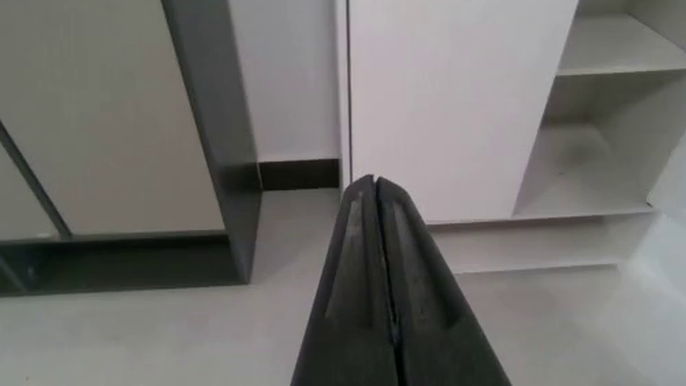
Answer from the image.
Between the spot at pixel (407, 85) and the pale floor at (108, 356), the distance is 27.0 inches.
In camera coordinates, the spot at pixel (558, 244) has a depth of 35.3 inches.
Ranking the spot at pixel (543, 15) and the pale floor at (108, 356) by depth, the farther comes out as the pale floor at (108, 356).
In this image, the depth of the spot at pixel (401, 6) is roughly 22.1 inches.
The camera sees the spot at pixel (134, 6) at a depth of 21.6 inches.
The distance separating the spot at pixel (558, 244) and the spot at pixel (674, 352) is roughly 10.3 inches.
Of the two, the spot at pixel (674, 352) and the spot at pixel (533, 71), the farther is the spot at pixel (674, 352).
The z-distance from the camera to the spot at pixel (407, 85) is 24.8 inches.
